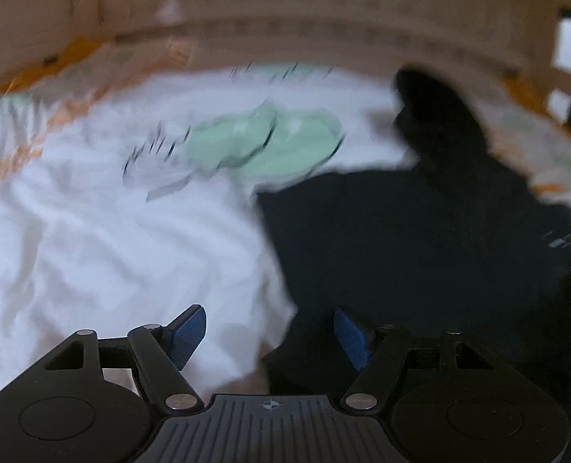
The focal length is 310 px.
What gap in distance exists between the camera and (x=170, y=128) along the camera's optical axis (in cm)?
41.3

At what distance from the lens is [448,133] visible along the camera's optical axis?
0.379 m

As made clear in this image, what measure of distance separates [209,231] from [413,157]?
0.252 meters

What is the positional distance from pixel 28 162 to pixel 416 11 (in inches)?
47.56

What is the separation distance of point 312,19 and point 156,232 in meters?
1.026

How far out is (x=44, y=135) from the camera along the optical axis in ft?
1.327

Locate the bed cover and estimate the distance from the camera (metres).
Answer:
(90, 235), 0.214 metres

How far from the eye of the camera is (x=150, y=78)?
673mm

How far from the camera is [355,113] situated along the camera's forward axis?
0.459m

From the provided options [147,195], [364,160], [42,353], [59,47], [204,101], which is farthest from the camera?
[59,47]

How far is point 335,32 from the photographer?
2.979 feet

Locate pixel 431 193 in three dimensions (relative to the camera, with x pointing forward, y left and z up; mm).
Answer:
(246, -129, 35)

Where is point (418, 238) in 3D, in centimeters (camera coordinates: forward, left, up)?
(20.3, -9.5, -0.4)

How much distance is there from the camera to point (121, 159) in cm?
32.3

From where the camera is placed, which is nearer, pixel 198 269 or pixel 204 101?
pixel 198 269

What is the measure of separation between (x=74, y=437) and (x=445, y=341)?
104mm

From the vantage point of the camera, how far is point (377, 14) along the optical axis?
0.834 meters

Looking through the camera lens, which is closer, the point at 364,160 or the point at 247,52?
the point at 364,160
